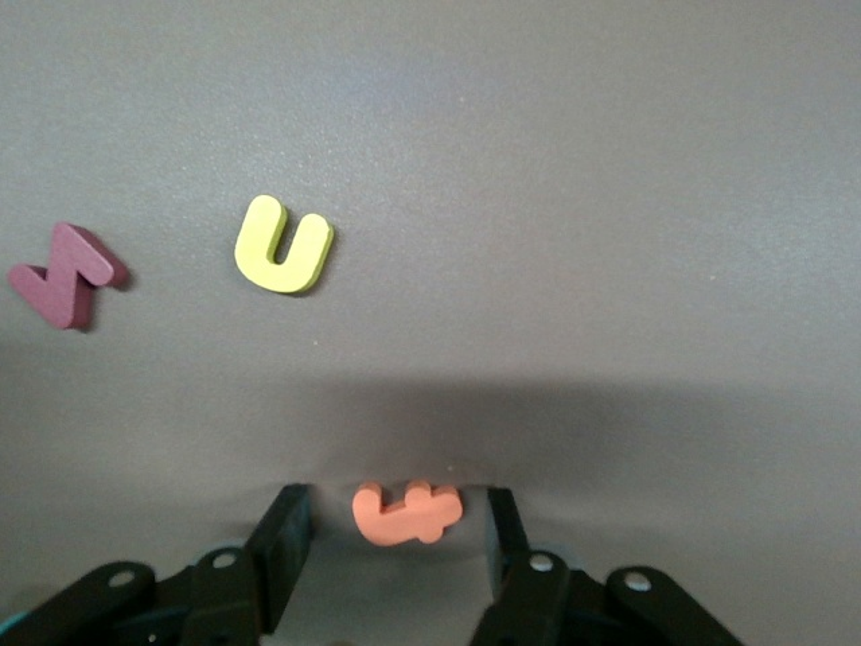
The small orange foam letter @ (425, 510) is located 1.7cm from the end effector's fingertips.
